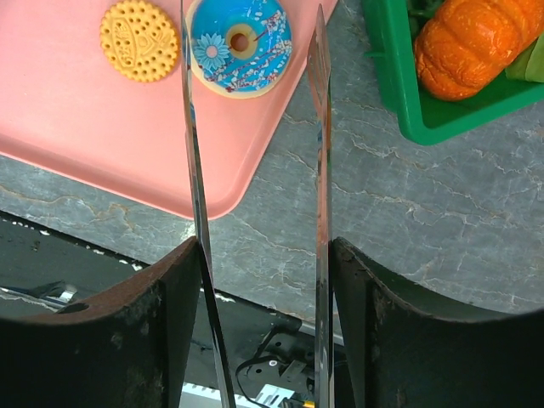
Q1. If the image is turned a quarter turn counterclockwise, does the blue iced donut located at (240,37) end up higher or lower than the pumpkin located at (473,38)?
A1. Lower

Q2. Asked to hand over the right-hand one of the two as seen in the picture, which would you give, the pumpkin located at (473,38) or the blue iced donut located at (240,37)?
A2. The pumpkin

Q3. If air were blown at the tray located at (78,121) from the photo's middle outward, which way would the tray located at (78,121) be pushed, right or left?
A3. Left

